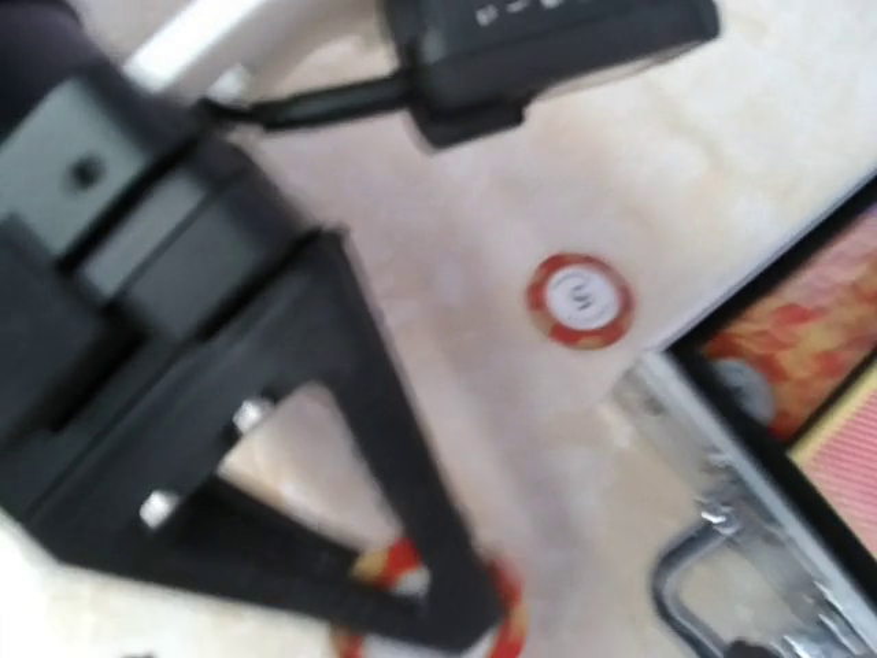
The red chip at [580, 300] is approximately 3.9 cm in width.
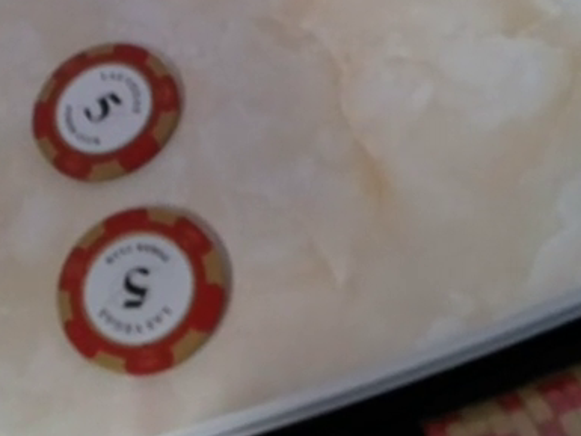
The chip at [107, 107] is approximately 3.9 cm in width.
